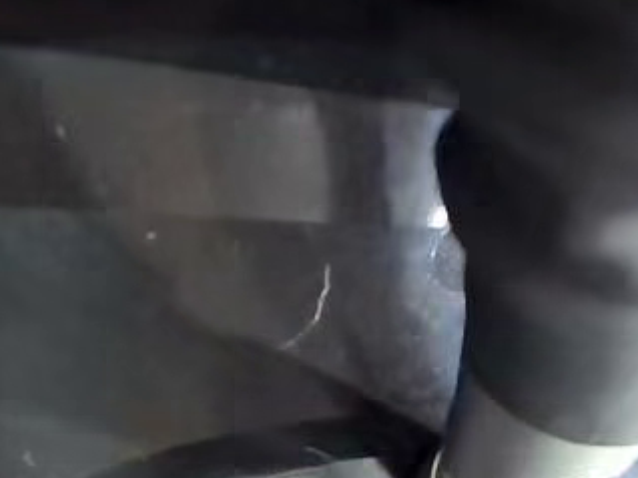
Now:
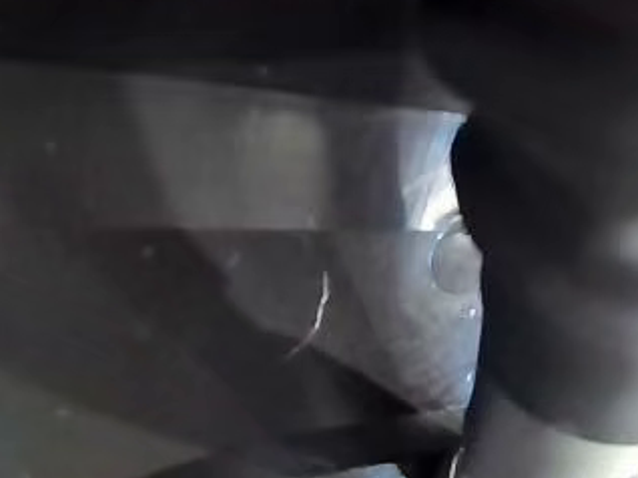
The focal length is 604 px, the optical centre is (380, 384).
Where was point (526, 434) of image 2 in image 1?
moved
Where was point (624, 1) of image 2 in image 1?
on the gripper
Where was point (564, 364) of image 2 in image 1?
on the gripper
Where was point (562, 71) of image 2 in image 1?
on the gripper
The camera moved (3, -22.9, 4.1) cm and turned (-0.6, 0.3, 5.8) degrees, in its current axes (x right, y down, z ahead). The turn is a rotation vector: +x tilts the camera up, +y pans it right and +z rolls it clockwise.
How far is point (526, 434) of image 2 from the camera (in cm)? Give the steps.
Same point in image 1: it moved, so can't triangulate
Estimated depth ≈ 9.7 cm
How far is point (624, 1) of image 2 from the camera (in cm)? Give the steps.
Same point in image 1: it moves with the camera, so can't triangulate
Estimated depth ≈ 5.8 cm
